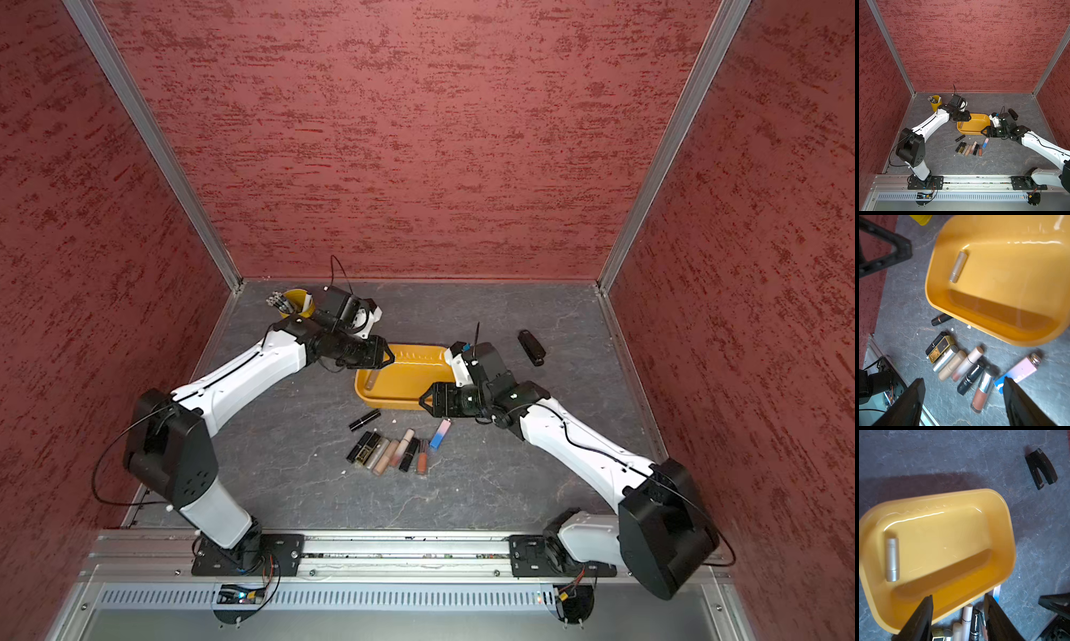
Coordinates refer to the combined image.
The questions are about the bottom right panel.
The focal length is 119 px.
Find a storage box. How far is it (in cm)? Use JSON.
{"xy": [998, 532], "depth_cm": 26.0}
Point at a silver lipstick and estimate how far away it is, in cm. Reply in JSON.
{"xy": [892, 559], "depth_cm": 18.6}
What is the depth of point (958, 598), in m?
0.201
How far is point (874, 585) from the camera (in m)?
0.151
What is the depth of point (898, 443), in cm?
21.1
